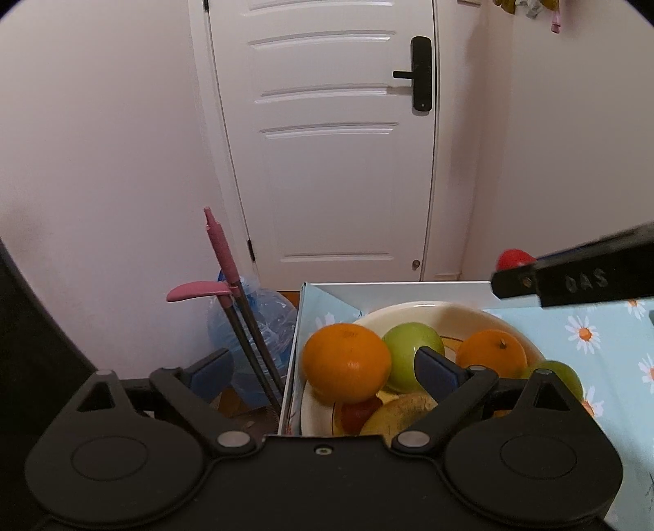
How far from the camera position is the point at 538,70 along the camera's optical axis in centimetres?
47.8

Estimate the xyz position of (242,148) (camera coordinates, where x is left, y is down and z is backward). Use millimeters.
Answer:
(301, -493, -1017)

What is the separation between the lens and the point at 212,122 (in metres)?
0.941

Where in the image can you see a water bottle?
[262,323]

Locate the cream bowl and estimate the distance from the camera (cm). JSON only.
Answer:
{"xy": [408, 308], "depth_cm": 25.7}

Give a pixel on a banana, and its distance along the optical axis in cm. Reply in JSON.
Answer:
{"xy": [399, 412], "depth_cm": 15.6}

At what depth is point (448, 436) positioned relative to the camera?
0.061 meters

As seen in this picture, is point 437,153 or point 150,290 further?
point 437,153

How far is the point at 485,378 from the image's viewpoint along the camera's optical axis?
8.6cm

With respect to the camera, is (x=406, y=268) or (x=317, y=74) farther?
(x=406, y=268)

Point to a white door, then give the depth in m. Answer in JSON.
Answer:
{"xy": [334, 143], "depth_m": 0.996}

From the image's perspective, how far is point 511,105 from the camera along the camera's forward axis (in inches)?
26.33

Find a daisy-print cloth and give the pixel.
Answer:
(605, 338)

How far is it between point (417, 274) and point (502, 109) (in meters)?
0.817

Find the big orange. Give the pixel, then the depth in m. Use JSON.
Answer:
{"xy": [346, 361], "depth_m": 0.175}

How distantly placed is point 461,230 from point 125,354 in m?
1.256

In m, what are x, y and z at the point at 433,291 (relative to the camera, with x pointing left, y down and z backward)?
(-0.103, 0.009, -0.276)

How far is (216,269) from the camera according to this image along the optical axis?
1112mm

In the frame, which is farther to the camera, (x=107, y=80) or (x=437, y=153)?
(x=437, y=153)

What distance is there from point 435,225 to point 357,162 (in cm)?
41.2

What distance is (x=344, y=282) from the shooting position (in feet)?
4.591

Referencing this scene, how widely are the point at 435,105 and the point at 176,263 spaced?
987mm

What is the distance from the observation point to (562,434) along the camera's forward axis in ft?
0.162
